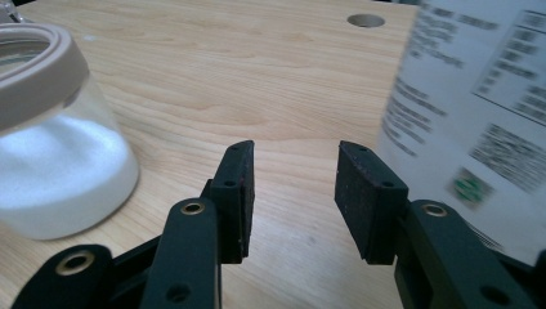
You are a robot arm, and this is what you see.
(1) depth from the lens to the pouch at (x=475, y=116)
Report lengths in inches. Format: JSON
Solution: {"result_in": 3.8}
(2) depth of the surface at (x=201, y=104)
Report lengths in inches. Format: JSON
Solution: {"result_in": 9.8}
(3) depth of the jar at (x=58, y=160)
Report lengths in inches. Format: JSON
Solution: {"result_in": 5.2}
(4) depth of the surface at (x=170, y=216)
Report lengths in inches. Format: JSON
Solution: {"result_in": 2.6}
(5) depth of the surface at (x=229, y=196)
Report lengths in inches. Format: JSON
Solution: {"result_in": 2.9}
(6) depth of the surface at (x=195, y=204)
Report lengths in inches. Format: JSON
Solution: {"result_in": 2.8}
